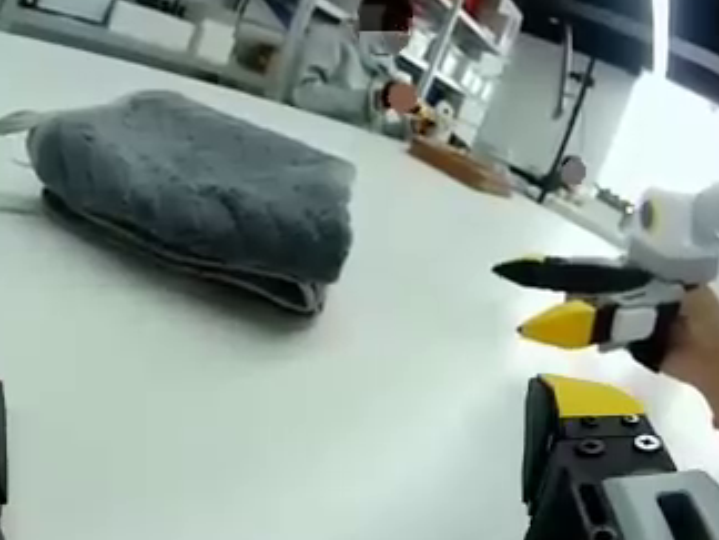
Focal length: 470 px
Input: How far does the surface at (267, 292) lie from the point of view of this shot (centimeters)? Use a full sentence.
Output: From the lens, the surface at (267, 292) is about 23.2 cm away.
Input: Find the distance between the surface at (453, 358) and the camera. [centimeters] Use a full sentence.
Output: The surface at (453, 358) is at a depth of 28.3 cm.
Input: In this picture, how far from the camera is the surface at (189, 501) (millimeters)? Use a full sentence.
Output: Measured from the camera, the surface at (189, 501) is 120 mm away.
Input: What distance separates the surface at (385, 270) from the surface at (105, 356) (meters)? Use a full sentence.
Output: In the real scene, the surface at (385, 270) and the surface at (105, 356) are separated by 0.252 m, point to point.
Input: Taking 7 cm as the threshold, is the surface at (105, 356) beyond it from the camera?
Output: yes
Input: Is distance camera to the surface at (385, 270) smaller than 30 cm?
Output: no
